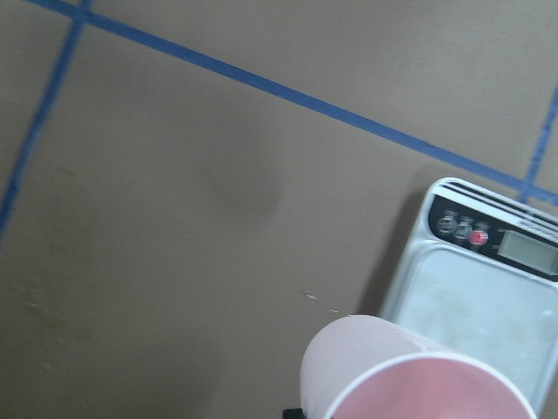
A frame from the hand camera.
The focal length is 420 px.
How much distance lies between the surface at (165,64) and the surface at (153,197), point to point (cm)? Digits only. 10.6
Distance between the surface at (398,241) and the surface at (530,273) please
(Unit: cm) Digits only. 11.0
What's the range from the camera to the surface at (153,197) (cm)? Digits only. 33.6
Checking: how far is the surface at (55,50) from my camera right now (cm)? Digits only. 32.5
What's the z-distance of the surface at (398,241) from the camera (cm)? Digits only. 35.8
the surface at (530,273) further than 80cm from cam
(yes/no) No.
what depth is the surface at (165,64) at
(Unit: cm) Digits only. 33.4
